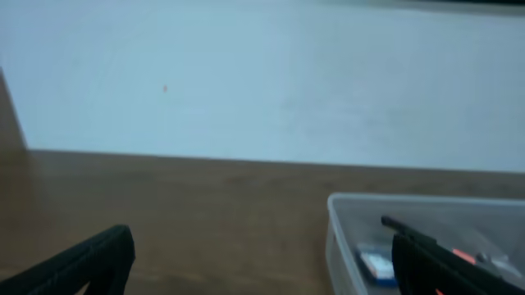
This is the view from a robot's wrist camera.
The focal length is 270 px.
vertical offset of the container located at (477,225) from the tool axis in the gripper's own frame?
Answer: Down: 20.5 centimeters
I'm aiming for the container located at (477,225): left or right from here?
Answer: Right
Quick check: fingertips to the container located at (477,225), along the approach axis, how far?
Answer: Around 23.1 centimeters
